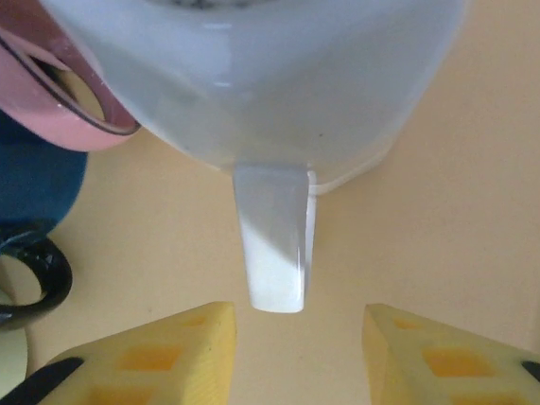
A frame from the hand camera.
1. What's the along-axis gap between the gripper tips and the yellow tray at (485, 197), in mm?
Approximately 57 mm.
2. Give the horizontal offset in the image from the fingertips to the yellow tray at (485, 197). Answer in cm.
7.2 cm right to line up with the yellow tray at (485, 197).
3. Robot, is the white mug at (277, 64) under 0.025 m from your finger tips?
no
